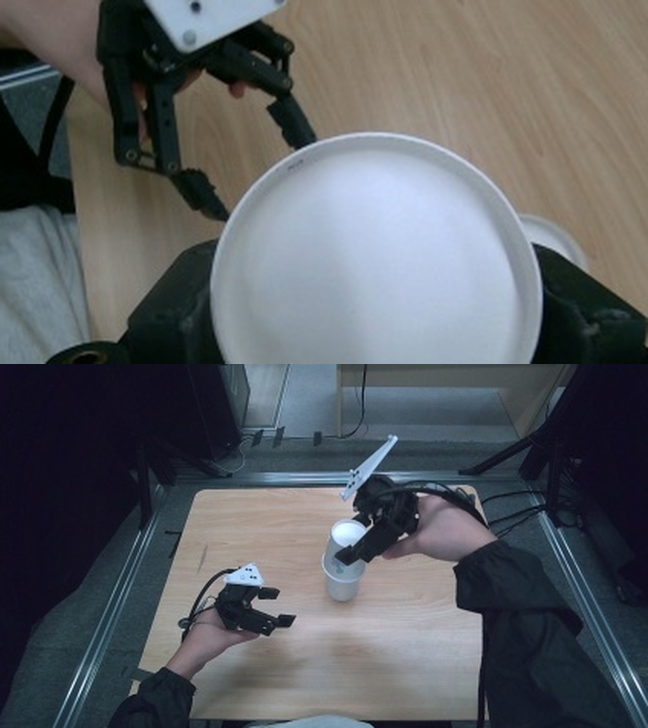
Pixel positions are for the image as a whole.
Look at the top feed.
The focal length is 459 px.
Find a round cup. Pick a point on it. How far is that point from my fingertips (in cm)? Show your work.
Where the fingertips would meet: pixel (363, 272), depth ≈ 11.2 cm
Round cup: pixel (377, 295), depth ≈ 7.8 cm
Ahead = object depth - fingertip depth = 7.8 - 11.2 = -3.4 cm
Right of the fingertips ≈ 0.0 cm
Down from the fingertips ≈ 0.2 cm
Distance = √(ahead² + right² + down²) = √((-3.4)² + 0.0² + 0.2²) = 3.4 cm
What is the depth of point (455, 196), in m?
0.08
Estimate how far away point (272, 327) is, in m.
0.08
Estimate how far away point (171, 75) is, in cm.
24.9
